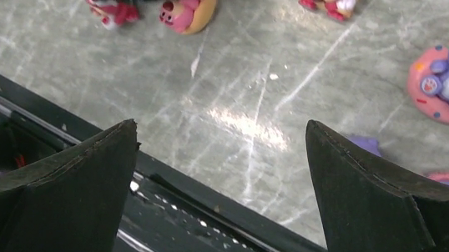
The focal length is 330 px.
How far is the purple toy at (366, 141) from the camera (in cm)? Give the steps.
Real size ~ 2.6 cm
Opposite edges: (351, 134), (379, 148)
Size in the image = sqrt((379 - 351)**2 + (148 - 134)**2) = 31 px
Distance = focal length * real size / size in the image = 330 * 2.6 / 31 = 27.7 cm
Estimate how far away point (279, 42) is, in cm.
31.6
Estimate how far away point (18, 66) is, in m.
0.46
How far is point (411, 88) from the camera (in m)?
0.26
